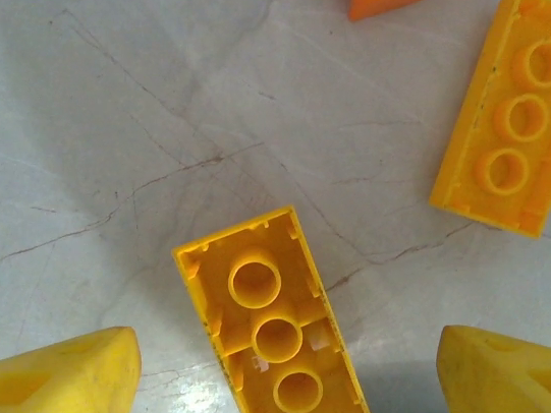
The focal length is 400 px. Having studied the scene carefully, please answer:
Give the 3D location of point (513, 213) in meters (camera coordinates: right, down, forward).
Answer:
(0.070, 0.002, 0.115)

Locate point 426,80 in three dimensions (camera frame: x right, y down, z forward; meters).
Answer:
(0.046, -0.038, 0.119)

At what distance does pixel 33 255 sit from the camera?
11.8 cm

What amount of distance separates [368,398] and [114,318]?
0.09 m

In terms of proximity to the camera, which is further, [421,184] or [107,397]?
[421,184]

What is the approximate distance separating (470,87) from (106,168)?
109mm

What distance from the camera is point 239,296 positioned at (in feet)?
0.33

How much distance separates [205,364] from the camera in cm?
12.6

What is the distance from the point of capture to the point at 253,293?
0.11 metres

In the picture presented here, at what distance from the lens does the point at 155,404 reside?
0.13 meters

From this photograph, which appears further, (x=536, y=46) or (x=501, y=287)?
(x=501, y=287)

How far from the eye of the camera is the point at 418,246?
0.413 feet

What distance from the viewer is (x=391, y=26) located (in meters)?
0.12

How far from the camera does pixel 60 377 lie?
0.224 ft

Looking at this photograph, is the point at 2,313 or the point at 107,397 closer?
the point at 107,397

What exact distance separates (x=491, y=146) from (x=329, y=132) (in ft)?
0.15

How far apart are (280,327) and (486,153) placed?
0.250 feet
